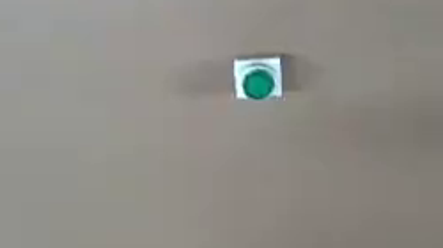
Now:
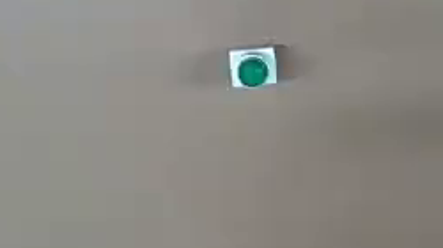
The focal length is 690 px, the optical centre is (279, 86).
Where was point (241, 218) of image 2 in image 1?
[243, 234]
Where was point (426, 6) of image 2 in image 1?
[438, 17]
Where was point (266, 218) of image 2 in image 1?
[269, 234]
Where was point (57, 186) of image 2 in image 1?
[53, 198]
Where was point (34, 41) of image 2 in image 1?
[31, 48]
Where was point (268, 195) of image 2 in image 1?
[271, 210]
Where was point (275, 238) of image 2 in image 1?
out of view
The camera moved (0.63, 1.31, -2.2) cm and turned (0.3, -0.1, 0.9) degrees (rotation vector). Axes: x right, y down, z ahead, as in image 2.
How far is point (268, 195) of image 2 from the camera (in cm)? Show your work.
Match in image 1: (271, 210)
Lens distortion: small
With the camera's turn undone = (271, 210) rotated by (-0.3, 0.1, -0.9) degrees = (274, 214)
Shift in y = 214 − 195 = 19 px
Pixels from centre = 214 − 86 = 128 px
Depth = (focal length × move down − pixels from centre × move ahead) / shift = (690 × 1.31 − 128 × (-2.2)) / 19 = (903.9 − (-281.6)) / 19 = 1185.5 / 19 = 62.4 cm
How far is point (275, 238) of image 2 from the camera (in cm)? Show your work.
Match in image 1: out of view, so can't triangulate
Depth ≈ 64.1 cm
